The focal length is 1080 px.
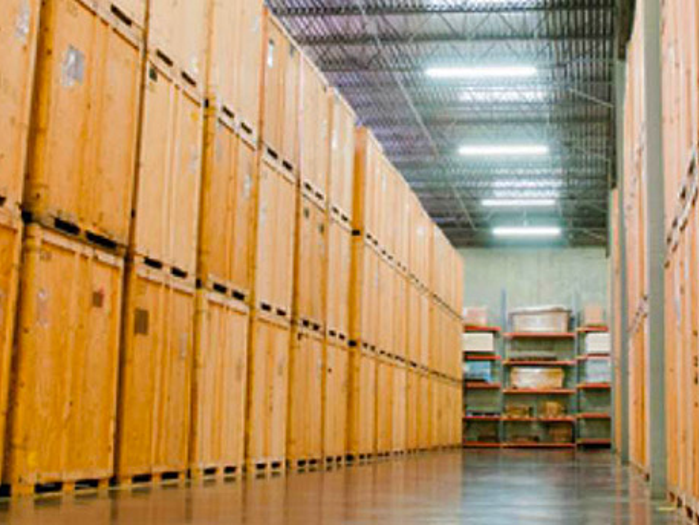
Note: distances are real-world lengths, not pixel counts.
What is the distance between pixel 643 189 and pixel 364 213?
639 cm

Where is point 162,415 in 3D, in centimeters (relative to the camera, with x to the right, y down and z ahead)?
(-167, 137, 971)

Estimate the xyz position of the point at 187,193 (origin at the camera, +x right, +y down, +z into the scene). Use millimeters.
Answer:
(-1540, -654, 10305)

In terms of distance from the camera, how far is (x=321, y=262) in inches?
589

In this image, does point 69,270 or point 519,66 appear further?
point 519,66

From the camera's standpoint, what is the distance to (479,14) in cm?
2022

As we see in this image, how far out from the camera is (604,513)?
754 centimetres

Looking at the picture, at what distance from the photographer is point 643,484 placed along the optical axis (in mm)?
11930

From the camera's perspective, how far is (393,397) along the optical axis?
20062mm

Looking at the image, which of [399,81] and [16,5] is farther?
[399,81]

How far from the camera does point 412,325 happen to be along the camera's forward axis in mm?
22453

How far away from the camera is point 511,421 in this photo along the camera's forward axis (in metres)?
35.8

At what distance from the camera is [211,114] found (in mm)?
10797

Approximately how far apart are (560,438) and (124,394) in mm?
27915

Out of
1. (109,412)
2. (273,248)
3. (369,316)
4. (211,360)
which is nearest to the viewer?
(109,412)

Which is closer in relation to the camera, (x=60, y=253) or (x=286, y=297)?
(x=60, y=253)

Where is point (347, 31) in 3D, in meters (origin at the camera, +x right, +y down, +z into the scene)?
(-0.03, -4.39, 20.62)

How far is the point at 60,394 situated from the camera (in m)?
8.01

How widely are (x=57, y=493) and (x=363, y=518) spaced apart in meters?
2.53

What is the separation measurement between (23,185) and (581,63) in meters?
16.0

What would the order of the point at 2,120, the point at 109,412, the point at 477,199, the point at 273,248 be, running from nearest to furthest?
1. the point at 2,120
2. the point at 109,412
3. the point at 273,248
4. the point at 477,199

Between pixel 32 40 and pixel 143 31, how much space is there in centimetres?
182

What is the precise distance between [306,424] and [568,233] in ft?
83.9
